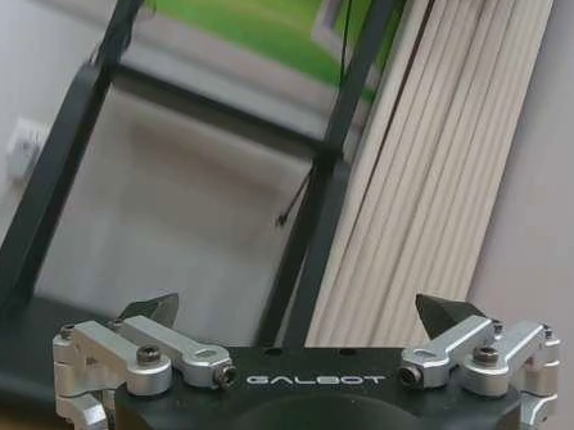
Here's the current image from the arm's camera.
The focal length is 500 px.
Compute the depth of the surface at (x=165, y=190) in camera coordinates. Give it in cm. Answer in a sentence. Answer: In camera coordinates, the surface at (x=165, y=190) has a depth of 118.5 centimeters.
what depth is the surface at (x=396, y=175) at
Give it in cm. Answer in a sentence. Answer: The distance between the lens and the surface at (x=396, y=175) is 117.8 centimeters.
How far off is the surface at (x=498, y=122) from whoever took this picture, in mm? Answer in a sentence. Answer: The distance from the camera to the surface at (x=498, y=122) is 1237 millimeters.
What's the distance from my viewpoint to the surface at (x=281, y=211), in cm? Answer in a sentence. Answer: The estimated depth of the surface at (x=281, y=211) from the camera is 126.5 centimeters.
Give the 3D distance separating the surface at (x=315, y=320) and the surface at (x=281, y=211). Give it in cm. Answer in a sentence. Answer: In the real scene, the surface at (x=315, y=320) and the surface at (x=281, y=211) are separated by 28.1 centimeters, point to point.
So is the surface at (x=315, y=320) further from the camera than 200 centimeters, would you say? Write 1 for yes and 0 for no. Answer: 0
